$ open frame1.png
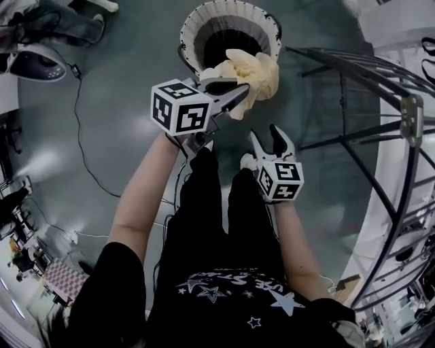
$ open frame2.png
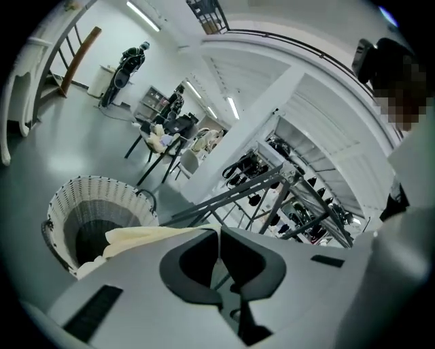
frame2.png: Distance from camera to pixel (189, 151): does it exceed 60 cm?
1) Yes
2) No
1
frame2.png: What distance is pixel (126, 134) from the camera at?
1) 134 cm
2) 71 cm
1
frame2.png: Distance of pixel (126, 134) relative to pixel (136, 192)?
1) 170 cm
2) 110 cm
1
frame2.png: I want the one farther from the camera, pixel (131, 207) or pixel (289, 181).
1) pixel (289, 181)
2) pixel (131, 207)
2
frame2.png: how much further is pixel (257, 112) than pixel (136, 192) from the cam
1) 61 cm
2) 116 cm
1
